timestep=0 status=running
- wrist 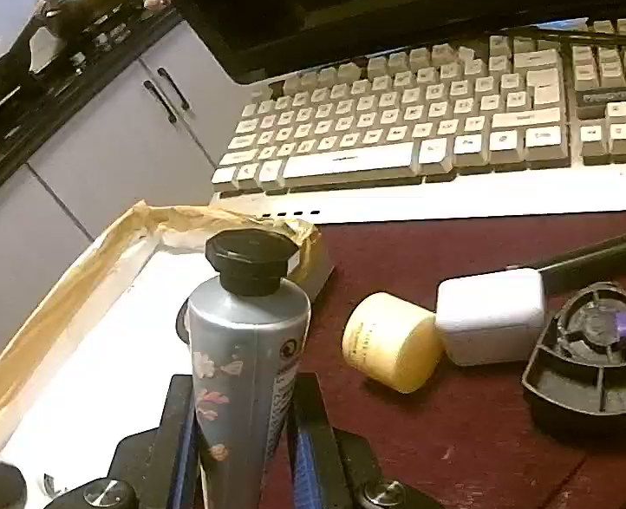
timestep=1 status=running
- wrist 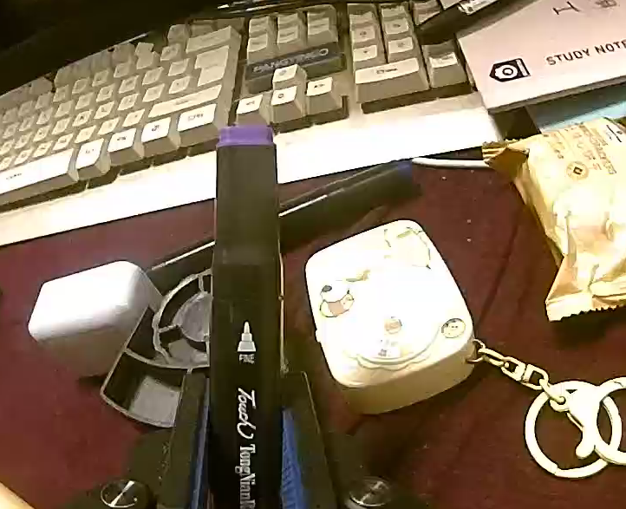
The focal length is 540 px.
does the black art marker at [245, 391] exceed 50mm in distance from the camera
Yes.
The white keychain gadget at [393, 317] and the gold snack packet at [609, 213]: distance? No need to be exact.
That's roughly 74mm.
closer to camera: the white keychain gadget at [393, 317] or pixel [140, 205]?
The white keychain gadget at [393, 317], it seems.
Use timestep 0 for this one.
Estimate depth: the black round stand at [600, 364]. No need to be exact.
173mm.
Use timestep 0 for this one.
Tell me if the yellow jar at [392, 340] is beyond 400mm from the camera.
No.
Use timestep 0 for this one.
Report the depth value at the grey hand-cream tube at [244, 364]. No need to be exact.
Roughly 91mm.
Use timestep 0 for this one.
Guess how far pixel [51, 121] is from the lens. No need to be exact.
Close to 932mm.
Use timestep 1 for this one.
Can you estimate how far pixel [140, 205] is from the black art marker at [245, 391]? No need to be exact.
About 182mm.
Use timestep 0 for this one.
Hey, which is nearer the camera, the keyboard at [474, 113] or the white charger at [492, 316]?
The white charger is closer to the camera.
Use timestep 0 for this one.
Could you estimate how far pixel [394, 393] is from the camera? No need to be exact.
Its depth is about 236mm.
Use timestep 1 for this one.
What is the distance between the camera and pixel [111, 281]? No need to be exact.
The depth is 173mm.
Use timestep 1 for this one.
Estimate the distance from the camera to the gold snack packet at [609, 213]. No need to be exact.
It's roughly 143mm from the lens.
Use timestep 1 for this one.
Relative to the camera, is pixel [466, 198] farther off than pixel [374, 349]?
Yes.
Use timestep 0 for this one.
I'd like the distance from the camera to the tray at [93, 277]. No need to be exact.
372mm or so.
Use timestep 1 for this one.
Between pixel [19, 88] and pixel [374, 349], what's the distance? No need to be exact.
~366mm
